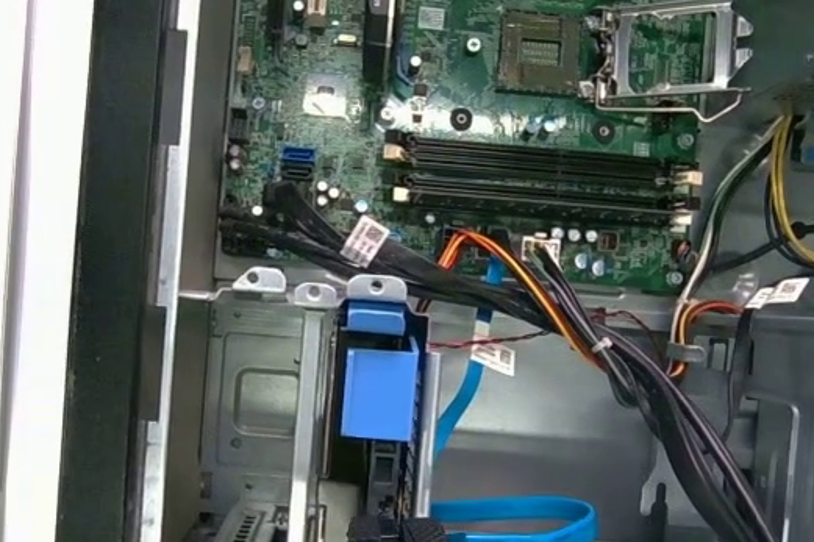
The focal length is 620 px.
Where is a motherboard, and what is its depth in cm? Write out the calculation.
Location: (424, 64)
Endpoints: (235, 78), (665, 107)
Apparent span = √((665 - 235)² + (107 - 78)²) = 431 px
Actual span ≈ 22.4 cm
Depth = focal length · actual span / apparent span = 620 · 22.4 / 431 = 32.2 cm
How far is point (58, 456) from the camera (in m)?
0.167
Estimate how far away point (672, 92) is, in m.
0.307
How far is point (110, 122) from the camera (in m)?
0.165
